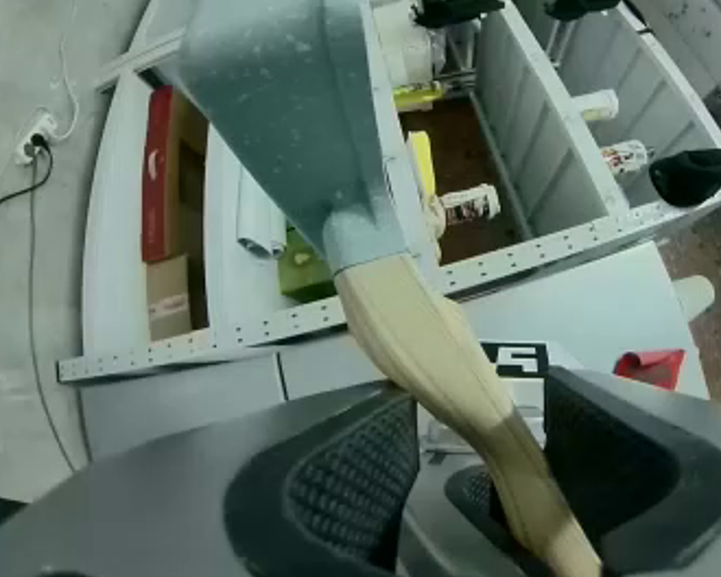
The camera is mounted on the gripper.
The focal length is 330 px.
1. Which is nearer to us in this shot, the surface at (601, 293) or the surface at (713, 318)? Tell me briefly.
The surface at (601, 293), it seems.
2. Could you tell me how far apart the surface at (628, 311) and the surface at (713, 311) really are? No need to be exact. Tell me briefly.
Around 114 cm.
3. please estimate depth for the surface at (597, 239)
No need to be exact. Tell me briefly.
It's roughly 53 cm from the lens.
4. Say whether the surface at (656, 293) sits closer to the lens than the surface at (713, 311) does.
yes
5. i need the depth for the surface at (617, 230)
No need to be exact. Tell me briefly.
Close to 53 cm.
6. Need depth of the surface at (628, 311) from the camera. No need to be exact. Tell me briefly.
Approximately 55 cm.
